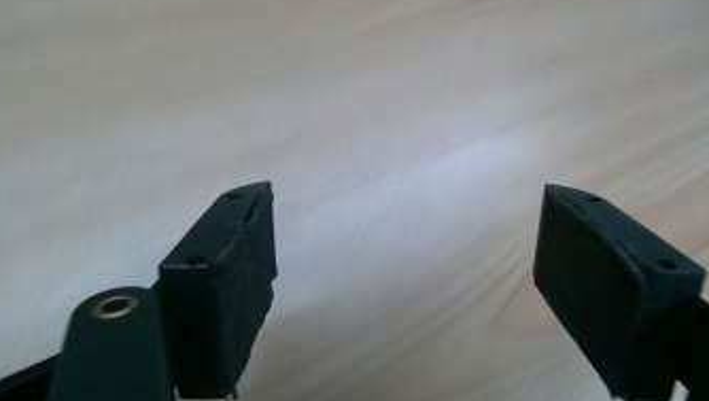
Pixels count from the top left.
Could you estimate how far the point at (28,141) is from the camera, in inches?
5.8in
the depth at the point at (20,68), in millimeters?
160mm
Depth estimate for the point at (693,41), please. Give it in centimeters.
21.3cm
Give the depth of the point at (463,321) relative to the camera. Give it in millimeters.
132mm
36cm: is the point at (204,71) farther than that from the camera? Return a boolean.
False
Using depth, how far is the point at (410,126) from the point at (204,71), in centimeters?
7.8cm
